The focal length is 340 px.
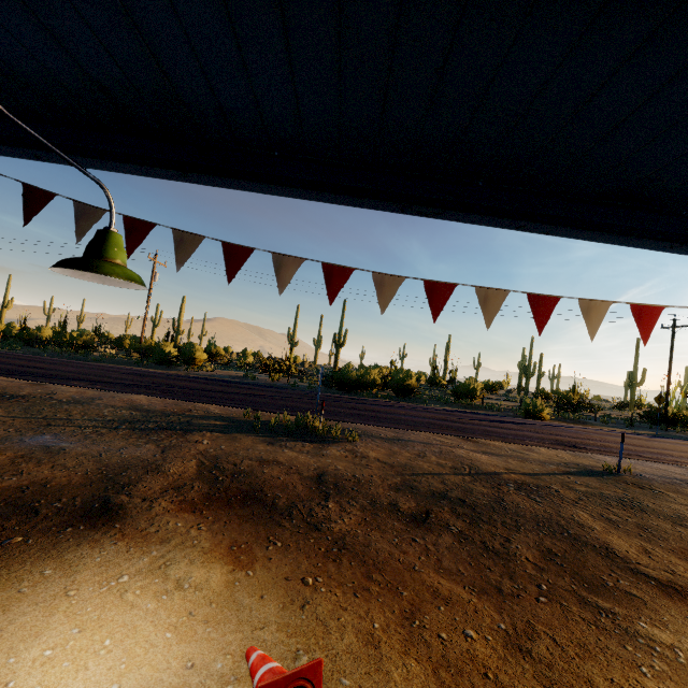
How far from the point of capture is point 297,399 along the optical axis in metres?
15.5

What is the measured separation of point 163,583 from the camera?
323cm

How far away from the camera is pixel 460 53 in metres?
2.06

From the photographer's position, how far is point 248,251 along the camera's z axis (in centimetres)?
337

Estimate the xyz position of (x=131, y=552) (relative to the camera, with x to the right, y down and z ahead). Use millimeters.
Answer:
(-2211, 2166, 3582)

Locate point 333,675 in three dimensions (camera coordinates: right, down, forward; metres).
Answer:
(-0.08, 2.46, 2.55)

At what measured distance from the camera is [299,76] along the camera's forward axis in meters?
2.41

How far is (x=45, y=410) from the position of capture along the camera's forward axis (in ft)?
27.5

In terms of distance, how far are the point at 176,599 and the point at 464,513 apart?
4.38m

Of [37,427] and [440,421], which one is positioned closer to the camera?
[37,427]

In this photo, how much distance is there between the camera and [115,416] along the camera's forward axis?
8.66 metres

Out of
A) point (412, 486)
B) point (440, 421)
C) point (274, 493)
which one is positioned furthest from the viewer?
point (440, 421)

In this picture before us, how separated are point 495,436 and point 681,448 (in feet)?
34.0

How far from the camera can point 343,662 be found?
2.67 meters

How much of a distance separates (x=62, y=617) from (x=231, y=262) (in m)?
3.25

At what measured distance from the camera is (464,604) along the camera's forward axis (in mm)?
3557

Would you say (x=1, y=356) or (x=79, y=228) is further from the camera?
(x=1, y=356)

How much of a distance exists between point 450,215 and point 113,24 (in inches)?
117

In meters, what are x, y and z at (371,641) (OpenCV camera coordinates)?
(0.23, 2.52, 2.92)

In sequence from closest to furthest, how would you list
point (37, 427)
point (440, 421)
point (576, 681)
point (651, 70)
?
point (651, 70)
point (576, 681)
point (37, 427)
point (440, 421)

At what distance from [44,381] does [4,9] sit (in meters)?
13.0

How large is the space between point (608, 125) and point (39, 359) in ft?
79.3
